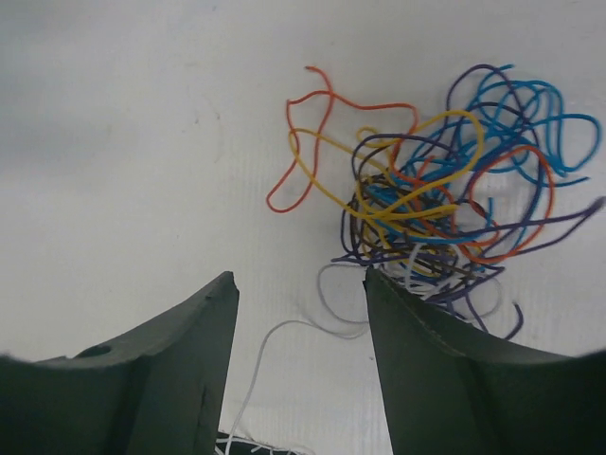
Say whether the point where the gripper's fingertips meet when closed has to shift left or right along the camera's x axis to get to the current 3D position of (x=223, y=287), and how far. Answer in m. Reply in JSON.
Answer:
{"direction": "left", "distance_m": 0.025}

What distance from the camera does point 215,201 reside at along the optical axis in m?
0.251

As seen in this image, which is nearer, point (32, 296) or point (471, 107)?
point (471, 107)

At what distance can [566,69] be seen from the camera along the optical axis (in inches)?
6.92

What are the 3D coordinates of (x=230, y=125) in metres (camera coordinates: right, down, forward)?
(-0.048, -0.069, 0.239)

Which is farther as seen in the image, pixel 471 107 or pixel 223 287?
pixel 471 107

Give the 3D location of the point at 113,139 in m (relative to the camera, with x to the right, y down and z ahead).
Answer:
(-0.142, -0.069, 0.272)

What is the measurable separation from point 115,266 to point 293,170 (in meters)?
0.168

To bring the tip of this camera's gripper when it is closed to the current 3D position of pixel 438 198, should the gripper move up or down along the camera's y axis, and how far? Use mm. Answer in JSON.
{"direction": "up", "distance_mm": 34}

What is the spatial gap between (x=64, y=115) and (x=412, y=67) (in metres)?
0.259

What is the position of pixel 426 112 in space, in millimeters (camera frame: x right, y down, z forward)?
(66, -65, 199)

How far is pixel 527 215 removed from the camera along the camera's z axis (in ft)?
0.619

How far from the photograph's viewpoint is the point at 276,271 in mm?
244

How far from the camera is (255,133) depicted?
0.769 feet

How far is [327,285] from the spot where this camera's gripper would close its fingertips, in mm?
87

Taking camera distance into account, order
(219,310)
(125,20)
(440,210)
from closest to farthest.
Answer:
(219,310) → (440,210) → (125,20)

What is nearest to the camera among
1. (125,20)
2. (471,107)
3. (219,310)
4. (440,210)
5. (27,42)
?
(219,310)

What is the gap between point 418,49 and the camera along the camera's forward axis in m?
0.196

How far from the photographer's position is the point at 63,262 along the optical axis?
31.0 centimetres

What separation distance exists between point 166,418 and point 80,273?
0.926 ft

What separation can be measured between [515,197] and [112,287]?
291 millimetres

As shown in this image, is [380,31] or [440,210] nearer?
[440,210]

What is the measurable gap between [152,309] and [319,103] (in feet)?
0.645

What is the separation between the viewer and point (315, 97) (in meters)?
0.218

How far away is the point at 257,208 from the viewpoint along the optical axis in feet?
0.793

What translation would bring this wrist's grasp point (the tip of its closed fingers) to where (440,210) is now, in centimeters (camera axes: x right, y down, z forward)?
(6.3, -2.7, 1.8)

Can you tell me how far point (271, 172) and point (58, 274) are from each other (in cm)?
21.9
